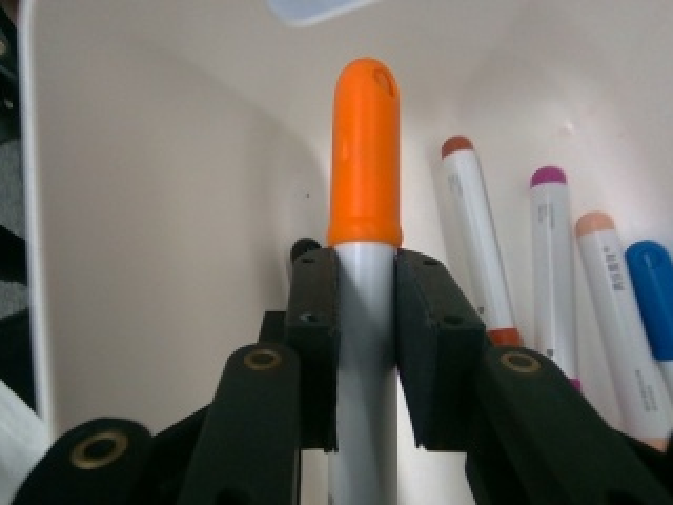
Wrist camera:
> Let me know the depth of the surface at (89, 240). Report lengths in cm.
9 centimetres
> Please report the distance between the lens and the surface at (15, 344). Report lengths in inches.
15 inches
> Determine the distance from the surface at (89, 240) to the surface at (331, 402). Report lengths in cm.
6 centimetres
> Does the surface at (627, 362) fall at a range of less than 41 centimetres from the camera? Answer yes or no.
yes
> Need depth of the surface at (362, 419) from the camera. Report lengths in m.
0.09 metres
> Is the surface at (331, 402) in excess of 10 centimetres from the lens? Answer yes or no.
no
